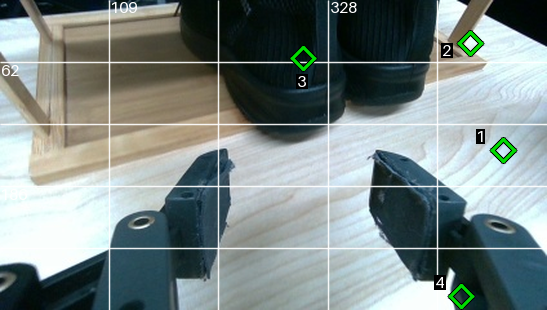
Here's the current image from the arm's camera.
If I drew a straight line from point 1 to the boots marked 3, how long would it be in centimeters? 21.4 cm
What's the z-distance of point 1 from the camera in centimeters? 25.7 cm
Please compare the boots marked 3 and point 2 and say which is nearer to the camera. the boots marked 3
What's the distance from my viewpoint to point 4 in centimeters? 6.5 cm
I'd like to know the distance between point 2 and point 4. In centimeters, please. 43.5 cm
